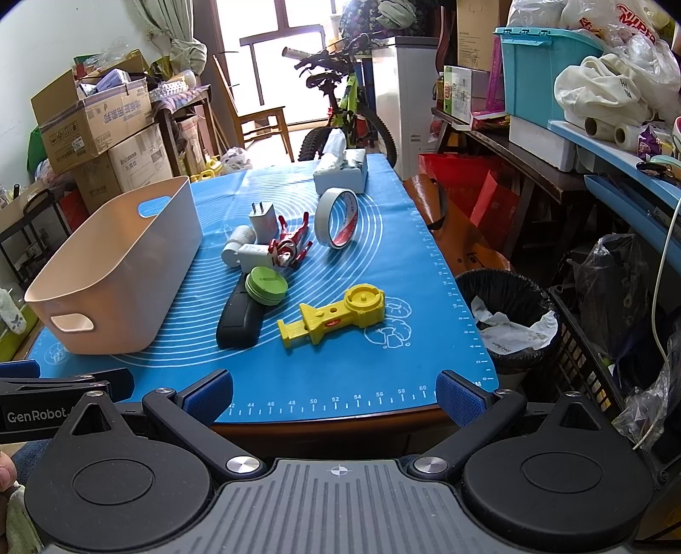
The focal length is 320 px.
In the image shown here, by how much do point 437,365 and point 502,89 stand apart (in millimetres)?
964

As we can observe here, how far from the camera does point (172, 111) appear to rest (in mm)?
1135

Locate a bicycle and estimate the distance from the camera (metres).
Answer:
(345,115), 1.101 metres

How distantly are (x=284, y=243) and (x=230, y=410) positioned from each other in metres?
0.225

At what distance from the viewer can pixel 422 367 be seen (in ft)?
0.952

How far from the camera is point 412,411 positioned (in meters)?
0.259

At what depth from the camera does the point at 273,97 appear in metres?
2.768

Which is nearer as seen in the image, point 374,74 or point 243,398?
point 243,398

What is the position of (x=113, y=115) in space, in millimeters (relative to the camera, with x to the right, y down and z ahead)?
(-856, -702, 822)

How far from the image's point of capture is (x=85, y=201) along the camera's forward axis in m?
0.970

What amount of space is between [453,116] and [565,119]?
66.7cm

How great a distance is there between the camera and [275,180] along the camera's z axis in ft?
2.250

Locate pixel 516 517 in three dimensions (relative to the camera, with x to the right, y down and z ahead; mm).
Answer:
(30, 36, 38)

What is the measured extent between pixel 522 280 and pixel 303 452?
1.938 ft

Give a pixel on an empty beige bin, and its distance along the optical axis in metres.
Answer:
[107, 281], 0.259 metres

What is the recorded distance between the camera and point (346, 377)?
291 mm

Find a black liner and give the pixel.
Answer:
(510, 312)

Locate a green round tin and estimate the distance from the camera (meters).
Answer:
(267, 284), 0.355 meters

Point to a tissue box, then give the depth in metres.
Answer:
[341,175], 0.552 metres

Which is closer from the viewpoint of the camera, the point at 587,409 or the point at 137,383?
the point at 587,409

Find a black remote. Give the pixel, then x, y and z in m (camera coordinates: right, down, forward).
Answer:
[238, 318], at (-0.110, 0.018, 0.335)

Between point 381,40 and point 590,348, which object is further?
point 381,40

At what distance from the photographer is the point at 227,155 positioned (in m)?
1.918
